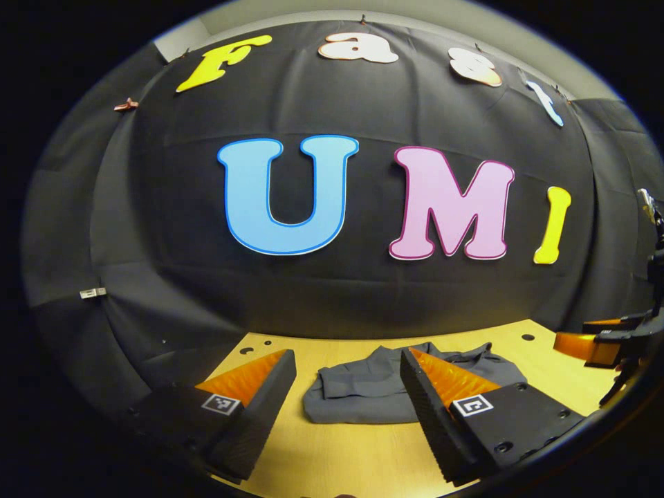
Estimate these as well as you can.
What's the camera depth reading for the point at (353,357)?
Answer: 21.3 inches
Could you tell me how far apart the compactly folded grey fabric garment @ (384,386) and the point at (254,377) really are?
Answer: 17.5 inches
From the viewpoint of this shot, is the point at (195,209) under 48 inches away? Return a boolean.
Answer: true
